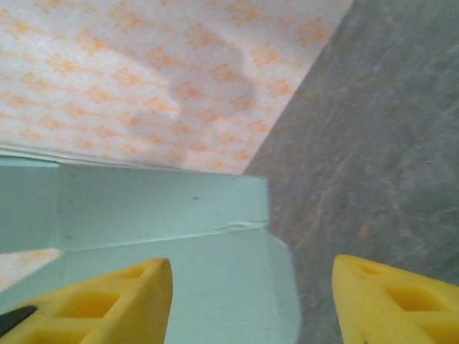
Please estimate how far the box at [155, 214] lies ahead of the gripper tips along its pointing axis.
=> 7.0 cm.
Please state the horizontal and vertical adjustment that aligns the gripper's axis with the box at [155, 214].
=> Left 5.4 cm, then down 3.1 cm.
